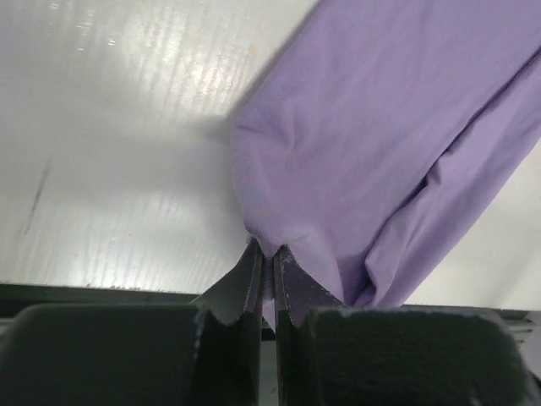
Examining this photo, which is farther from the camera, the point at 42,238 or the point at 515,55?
the point at 515,55

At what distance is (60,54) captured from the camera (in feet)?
0.380

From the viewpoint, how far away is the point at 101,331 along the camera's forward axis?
3.2cm

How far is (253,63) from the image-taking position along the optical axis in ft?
0.488

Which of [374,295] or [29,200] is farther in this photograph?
[374,295]

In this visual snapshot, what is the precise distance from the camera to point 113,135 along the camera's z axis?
0.137 metres

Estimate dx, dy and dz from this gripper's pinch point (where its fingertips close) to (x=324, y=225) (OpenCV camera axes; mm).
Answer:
(37, -5, 82)

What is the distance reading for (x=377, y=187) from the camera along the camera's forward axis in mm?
239

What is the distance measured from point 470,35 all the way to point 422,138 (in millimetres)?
68

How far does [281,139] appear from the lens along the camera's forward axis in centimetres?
17.8

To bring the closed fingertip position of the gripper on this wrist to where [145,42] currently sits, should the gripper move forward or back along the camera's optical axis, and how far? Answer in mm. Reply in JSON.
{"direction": "back", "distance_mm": 23}

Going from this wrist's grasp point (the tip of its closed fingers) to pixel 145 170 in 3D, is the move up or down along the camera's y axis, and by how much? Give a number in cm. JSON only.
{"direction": "up", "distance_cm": 3.4}

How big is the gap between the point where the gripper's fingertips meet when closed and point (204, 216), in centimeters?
4.6

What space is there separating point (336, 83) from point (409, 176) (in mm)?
104

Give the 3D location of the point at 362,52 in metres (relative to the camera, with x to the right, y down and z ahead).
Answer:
(0.049, -0.085, 0.180)

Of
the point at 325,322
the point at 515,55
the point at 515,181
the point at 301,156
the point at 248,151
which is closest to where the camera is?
the point at 325,322

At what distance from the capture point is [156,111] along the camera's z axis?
0.459 ft

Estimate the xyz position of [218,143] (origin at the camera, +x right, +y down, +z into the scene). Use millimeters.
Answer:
(-26, -31, 160)

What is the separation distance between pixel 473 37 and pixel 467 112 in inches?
2.05

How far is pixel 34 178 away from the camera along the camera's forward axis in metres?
0.130

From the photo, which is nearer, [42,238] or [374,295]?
[42,238]

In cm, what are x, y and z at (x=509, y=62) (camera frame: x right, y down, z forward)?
(16.9, -10.4, 23.5)

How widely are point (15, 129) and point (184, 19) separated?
0.075m

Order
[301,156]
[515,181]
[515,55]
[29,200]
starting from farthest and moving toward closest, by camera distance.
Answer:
[515,181]
[515,55]
[301,156]
[29,200]

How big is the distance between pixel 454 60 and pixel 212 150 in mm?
171

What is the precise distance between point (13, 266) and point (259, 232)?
0.355ft

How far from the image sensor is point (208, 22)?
0.133 meters
